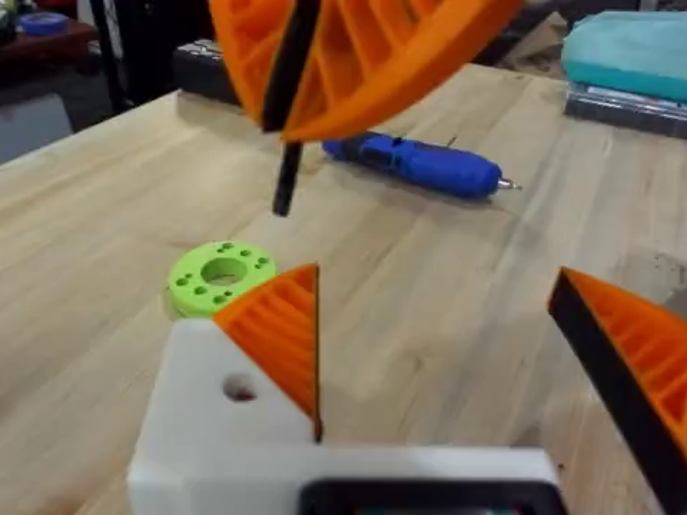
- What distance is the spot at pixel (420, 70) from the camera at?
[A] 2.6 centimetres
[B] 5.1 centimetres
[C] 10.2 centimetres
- C
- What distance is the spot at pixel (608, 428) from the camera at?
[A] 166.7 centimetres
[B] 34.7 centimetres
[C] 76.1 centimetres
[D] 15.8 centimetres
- B
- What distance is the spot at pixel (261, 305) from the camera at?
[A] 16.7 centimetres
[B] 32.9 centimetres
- A
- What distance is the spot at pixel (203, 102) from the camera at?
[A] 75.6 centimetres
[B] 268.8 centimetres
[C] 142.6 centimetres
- A
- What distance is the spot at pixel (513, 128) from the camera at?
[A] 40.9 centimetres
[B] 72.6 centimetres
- B
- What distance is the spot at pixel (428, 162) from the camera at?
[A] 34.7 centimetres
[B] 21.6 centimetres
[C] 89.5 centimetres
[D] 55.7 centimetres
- D
